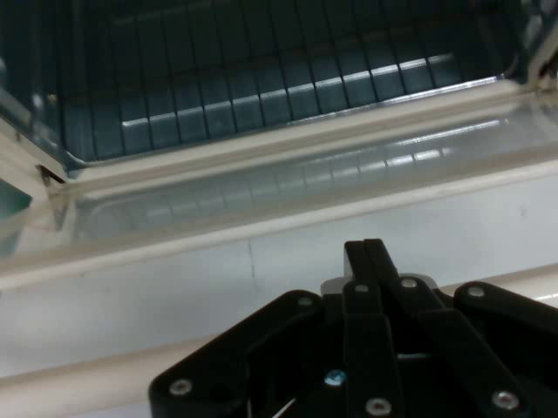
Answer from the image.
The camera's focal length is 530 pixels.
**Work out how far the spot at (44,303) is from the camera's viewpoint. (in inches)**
The spot at (44,303) appears at a camera distance of 16.3 in.

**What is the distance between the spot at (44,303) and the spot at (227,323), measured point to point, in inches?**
The direct distance between the spot at (44,303) and the spot at (227,323) works out to 5.7 in.

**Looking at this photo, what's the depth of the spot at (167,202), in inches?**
Along the camera's viewing axis, the spot at (167,202) is 17.3 in out.

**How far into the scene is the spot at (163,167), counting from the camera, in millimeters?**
The spot at (163,167) sits 447 mm from the camera.

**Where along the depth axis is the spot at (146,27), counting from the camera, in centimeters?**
The spot at (146,27) appears at a camera distance of 49.1 cm.

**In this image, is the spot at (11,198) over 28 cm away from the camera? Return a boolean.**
true

